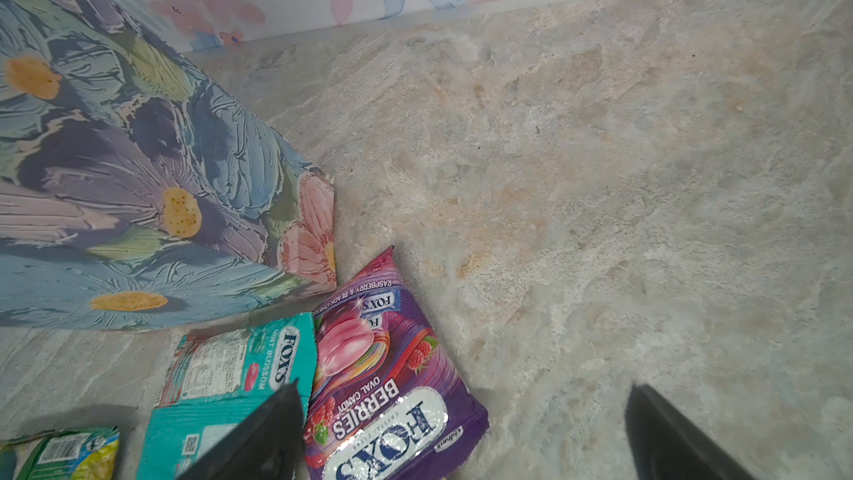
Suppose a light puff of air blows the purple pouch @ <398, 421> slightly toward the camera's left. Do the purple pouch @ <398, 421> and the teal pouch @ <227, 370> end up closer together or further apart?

Closer together.

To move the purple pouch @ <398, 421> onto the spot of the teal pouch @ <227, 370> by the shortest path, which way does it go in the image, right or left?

Left.

